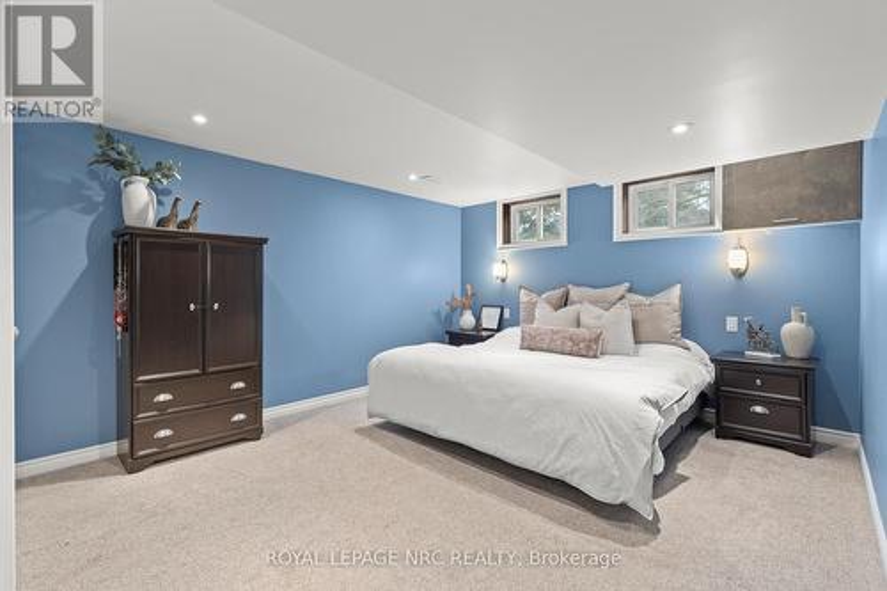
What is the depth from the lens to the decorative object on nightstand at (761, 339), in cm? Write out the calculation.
Edges: (751, 316), (751, 355)
True size across the line of sight ~ 32.5 cm
Apparent size = 355 - 316 = 39 px
Focal length ~ 420 px
Distance = focal length * true size / apparent size = 420 * 32.5 / 39 = 350.0 cm
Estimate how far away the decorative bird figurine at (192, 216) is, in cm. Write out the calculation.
Edges: (195, 200), (190, 230)
True size across the line of sight ~ 24.0 cm
Apparent size = sqrt((195 - 190)**2 + (230 - 200)**2) = 30 px
Distance = focal length * true size / apparent size = 420 * 24.0 / 30 = 336.0 cm
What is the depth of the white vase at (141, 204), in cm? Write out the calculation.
Edges: (138, 175), (138, 227)
True size across the line of sight ~ 36.0 cm
Apparent size = 227 - 175 = 52 px
Distance = focal length * true size / apparent size = 420 * 36.0 / 52 = 290.8 cm
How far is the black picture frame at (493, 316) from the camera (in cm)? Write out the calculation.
Edges: (492, 305), (492, 331)
True size across the line of sight ~ 33.9 cm
Apparent size = 331 - 305 = 26 px
Distance = focal length * true size / apparent size = 420 * 33.9 / 26 = 547.6 cm
